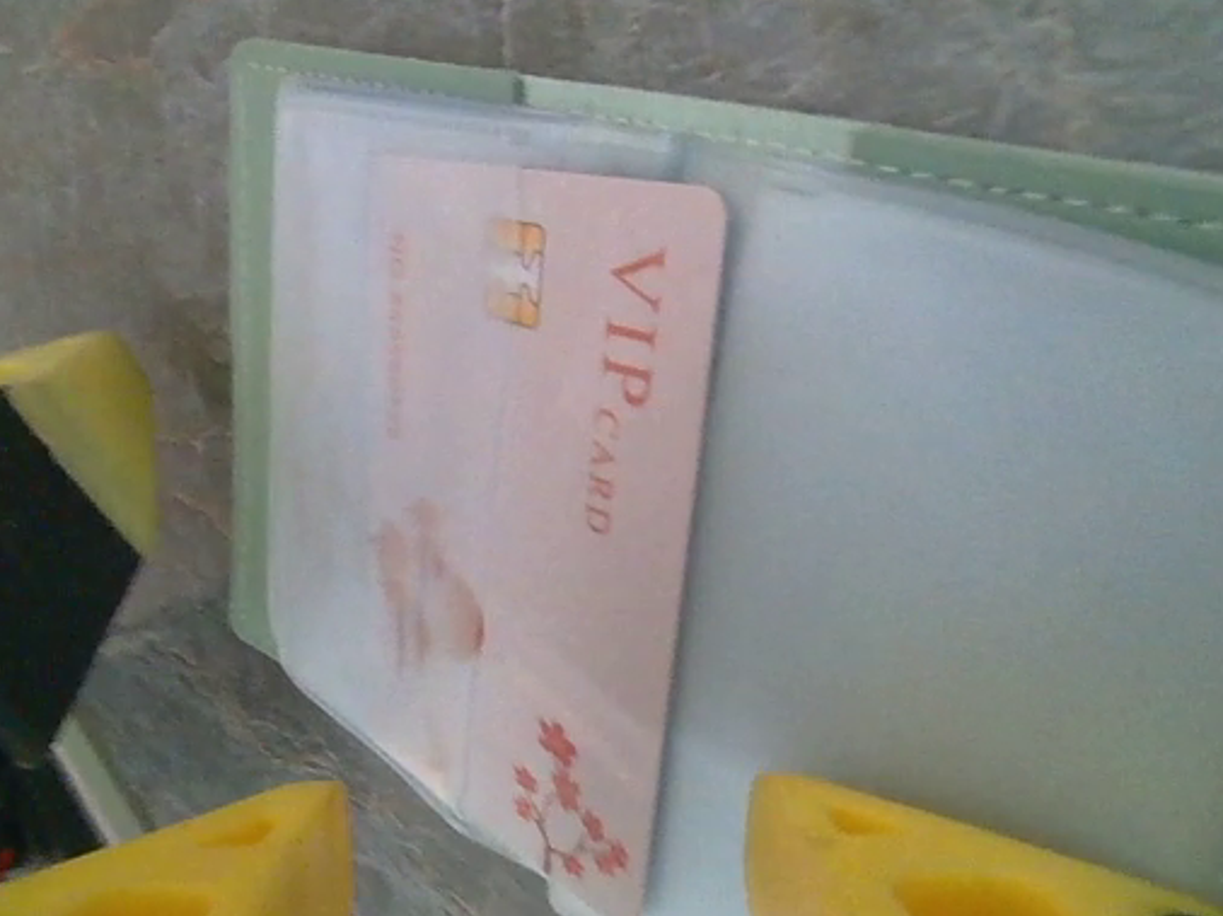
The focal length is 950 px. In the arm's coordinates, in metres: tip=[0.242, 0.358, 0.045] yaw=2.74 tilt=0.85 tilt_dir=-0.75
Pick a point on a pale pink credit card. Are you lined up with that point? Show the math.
Pale pink credit card: at (545, 520)
Spot straight below the gripper: (692, 741)
Offset right in the picture ≈ -0.023 m
Offset up in the picture ≈ 0.023 m
Picture right, in the arm's axes = (cos(yaw), sin(yaw)) = (cos(2.74), sin(2.74)) = (-0.920, 0.391)
Picture up, in the arm's axes = (-sin(yaw), cos(yaw)) = (-0.391, -0.920)
Move = offset right · picture right + offset up · picture up = -0.023 · (-0.920, 0.391) + 0.023 · (-0.391, -0.920) = (0.012, -0.030) m
New position = tip + move = (0.242, 0.358) + (0.012, -0.030) = (0.254, 0.328) m
Distance to move = √(0.012² + (-0.030)²) = 0.032 m
Lined up (within 0.02 m)? 0.032 ≥ 0.02, so no
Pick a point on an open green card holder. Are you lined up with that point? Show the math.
Open green card holder: at (252, 325)
Spot straight below the gripper: (692, 741)
Offset right in the picture ≈ -0.099 m
Offset up in the picture ≈ 0.045 m
Picture right, in the arm's axes = (cos(yaw), sin(yaw)) = (cos(2.74), sin(2.74)) = (-0.920, 0.391)
Picture up, in the arm's axes = (-sin(yaw), cos(yaw)) = (-0.391, -0.920)
Move = offset right · picture right + offset up · picture up = -0.099 · (-0.920, 0.391) + 0.045 · (-0.391, -0.920) = (0.073, -0.080) m
New position = tip + move = (0.242, 0.358) + (0.073, -0.080) = (0.315, 0.278) m
Distance to move = √(0.073² + (-0.080)²) = 0.108 m
Lined up (within 0.02 m)? 0.108 ≥ 0.02, so no
